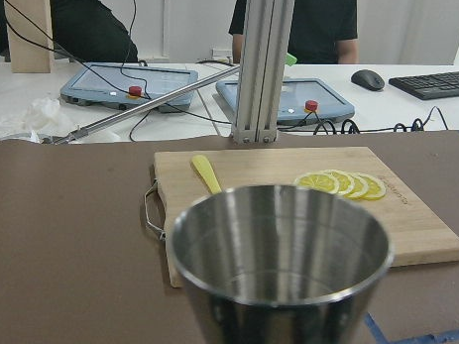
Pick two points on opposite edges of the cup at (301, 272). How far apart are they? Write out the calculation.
Actual size: about 4.8 cm
Edge pixels: (179, 272), (385, 272)
Apparent size = 385 - 179 = 206 px
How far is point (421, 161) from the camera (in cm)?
72.6
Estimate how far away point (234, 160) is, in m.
0.636
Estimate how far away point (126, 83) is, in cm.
110.6
